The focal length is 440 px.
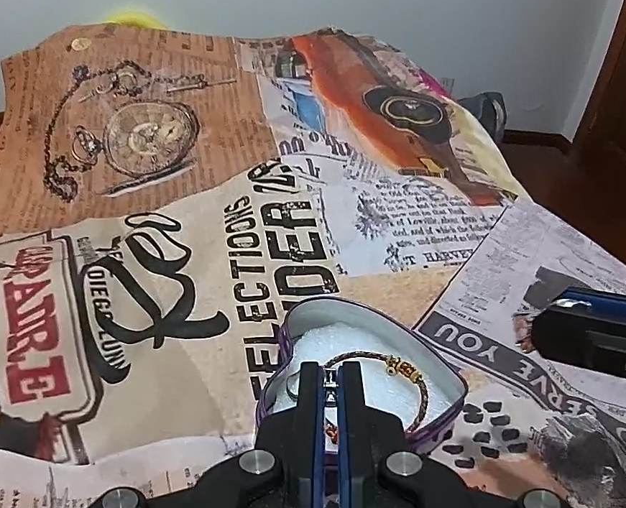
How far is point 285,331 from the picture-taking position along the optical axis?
220 mm

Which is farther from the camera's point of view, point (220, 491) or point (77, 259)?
point (77, 259)

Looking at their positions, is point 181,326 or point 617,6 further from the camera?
point 617,6

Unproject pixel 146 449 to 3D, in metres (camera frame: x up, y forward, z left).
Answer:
(-0.092, 0.186, 0.080)

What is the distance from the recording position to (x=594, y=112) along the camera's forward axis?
1790 millimetres

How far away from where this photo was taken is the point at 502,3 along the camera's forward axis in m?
1.48

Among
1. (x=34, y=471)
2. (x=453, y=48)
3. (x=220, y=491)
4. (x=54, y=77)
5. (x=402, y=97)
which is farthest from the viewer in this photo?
(x=453, y=48)

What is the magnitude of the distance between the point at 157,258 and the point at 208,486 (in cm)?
27.4

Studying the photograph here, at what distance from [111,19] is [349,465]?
148.7cm

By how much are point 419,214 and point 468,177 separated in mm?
312

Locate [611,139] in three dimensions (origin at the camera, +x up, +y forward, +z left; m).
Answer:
(0.560, 1.716, -1.417)

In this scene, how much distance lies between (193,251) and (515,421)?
248 mm

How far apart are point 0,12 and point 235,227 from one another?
1367 millimetres

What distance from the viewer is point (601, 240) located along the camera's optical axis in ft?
5.01

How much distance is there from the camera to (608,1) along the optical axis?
1.53 metres

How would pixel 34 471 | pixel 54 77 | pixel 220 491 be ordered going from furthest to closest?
1. pixel 54 77
2. pixel 34 471
3. pixel 220 491

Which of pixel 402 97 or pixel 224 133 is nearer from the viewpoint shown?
pixel 224 133

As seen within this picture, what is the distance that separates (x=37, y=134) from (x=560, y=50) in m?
2.10

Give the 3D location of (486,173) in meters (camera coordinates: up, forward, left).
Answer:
(0.129, 0.657, -0.274)

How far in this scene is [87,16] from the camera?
1.12m

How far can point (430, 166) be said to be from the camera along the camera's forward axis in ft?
2.12

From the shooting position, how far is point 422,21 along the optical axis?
4.837 feet

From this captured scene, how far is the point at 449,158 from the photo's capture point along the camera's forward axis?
26.32 inches
